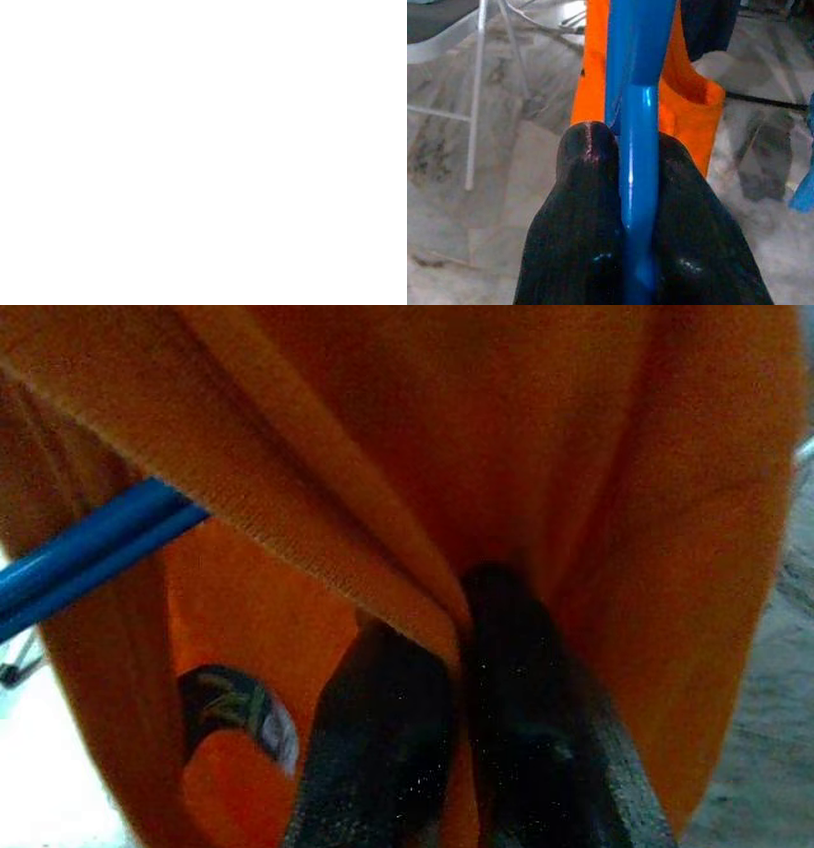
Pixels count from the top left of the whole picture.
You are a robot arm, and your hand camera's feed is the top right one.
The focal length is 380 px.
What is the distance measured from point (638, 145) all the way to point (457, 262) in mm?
883

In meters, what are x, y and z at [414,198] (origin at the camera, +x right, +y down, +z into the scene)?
(-0.506, 0.118, 0.949)

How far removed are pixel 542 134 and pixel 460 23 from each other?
16.67 inches

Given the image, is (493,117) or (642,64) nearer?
(642,64)

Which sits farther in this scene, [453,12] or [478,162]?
[478,162]

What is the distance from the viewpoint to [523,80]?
119.4 cm

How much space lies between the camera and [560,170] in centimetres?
7.9

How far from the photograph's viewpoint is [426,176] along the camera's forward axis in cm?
100.1

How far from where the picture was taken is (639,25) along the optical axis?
0.063 meters

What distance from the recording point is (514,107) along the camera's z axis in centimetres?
122.6

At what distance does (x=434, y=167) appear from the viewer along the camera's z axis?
1023 millimetres

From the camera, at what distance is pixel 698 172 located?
75mm

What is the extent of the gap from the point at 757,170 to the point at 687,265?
3.673 ft

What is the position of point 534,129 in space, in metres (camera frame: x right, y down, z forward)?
(-0.236, -0.073, 1.154)

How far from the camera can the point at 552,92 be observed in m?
1.295

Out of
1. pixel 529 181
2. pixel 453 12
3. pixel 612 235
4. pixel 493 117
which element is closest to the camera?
pixel 612 235

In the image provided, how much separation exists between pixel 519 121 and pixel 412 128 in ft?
1.071
